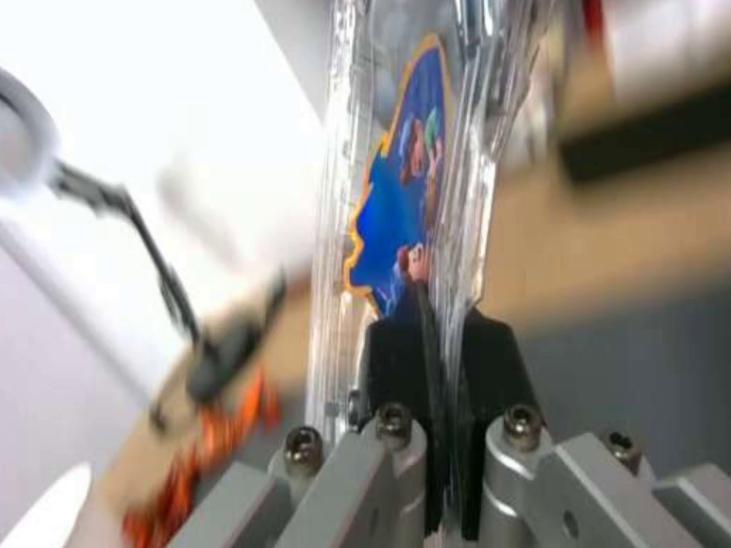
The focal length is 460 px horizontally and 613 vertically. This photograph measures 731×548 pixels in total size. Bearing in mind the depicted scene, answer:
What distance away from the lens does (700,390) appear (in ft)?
0.95

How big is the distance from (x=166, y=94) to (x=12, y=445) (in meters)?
0.82

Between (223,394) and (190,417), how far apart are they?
0.07m

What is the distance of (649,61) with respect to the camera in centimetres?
40.4

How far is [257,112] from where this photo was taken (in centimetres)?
69.0

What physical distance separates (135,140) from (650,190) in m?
0.77

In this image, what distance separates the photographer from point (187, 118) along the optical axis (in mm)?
741

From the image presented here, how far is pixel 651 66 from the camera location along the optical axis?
403 mm

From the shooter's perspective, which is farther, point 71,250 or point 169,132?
point 71,250

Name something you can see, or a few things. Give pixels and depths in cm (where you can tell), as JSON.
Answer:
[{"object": "worktop", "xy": [672, 216], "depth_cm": 40.9}, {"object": "takeout container", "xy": [409, 187]}]

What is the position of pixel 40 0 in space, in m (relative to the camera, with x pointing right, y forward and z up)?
(-0.491, 0.733, 0.311)

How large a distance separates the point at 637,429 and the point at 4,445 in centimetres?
132.3

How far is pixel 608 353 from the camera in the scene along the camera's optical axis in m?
0.35

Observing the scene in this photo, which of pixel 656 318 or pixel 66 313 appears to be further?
pixel 66 313

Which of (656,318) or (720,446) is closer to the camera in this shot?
(720,446)

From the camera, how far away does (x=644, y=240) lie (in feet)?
1.35

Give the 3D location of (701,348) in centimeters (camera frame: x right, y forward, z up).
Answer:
(23.8, 30.8, -4.0)

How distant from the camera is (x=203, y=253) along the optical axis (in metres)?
0.88
